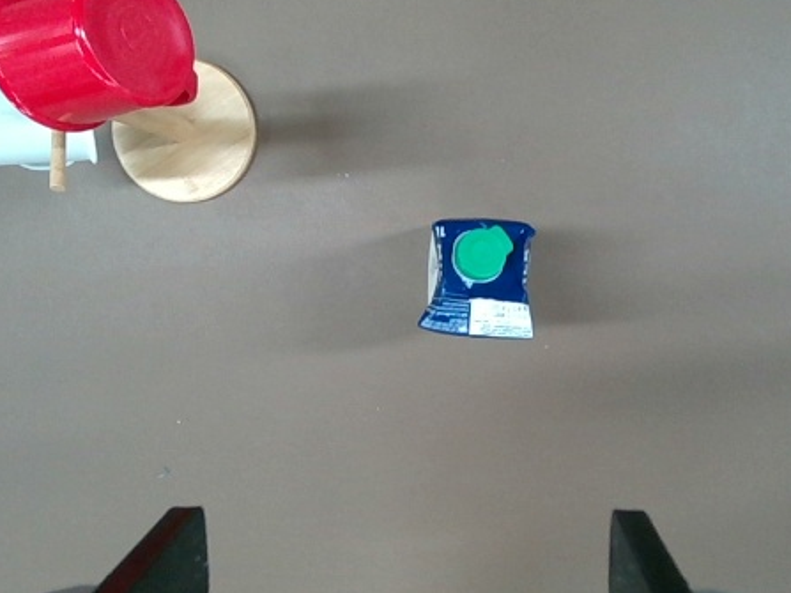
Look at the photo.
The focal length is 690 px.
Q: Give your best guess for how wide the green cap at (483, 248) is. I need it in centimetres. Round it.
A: In reality, the green cap at (483, 248) is 3 cm wide.
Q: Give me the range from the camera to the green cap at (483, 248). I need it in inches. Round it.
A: In camera coordinates, the green cap at (483, 248) has a depth of 16 in.
